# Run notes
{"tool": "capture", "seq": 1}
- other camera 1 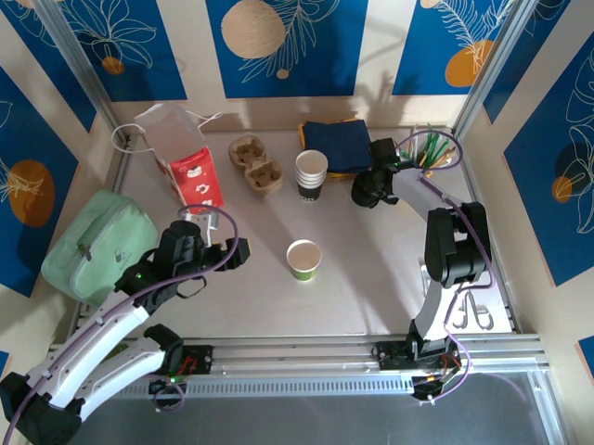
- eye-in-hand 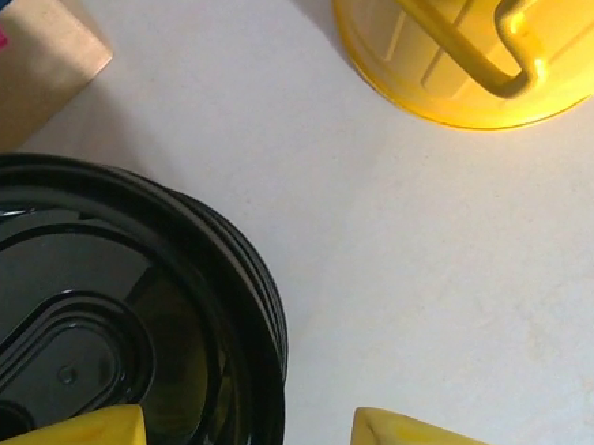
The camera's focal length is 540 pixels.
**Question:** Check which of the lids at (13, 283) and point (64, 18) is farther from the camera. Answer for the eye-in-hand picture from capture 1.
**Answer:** point (64, 18)

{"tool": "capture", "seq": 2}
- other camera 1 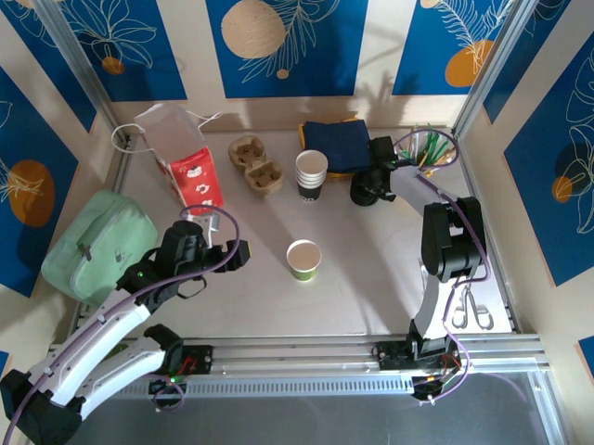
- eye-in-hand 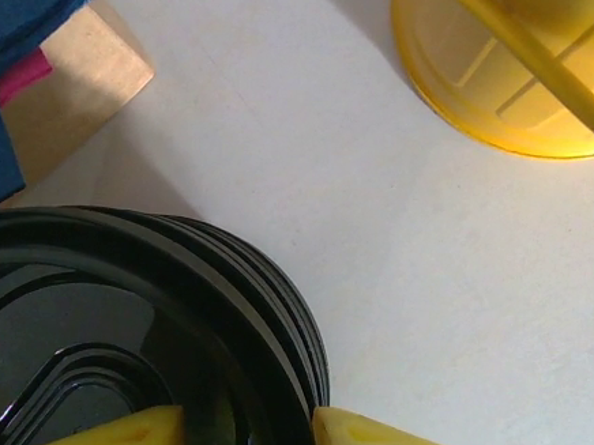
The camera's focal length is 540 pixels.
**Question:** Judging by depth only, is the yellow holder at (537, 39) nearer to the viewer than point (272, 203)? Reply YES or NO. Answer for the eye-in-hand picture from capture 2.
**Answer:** YES

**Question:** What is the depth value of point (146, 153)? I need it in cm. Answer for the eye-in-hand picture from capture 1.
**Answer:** 17.1

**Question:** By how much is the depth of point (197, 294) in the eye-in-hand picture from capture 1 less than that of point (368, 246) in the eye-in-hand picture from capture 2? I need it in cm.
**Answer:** 6.7

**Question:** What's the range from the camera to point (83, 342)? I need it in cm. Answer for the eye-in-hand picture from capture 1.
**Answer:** 10.6

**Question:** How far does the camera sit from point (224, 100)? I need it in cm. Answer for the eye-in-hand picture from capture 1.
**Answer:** 17.1

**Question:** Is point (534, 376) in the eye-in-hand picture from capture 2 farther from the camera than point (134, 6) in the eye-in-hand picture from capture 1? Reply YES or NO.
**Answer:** NO

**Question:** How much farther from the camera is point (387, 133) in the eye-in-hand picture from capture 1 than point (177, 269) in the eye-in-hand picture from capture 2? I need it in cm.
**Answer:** 9.0

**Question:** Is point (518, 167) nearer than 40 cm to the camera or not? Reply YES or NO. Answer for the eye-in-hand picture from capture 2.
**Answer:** YES

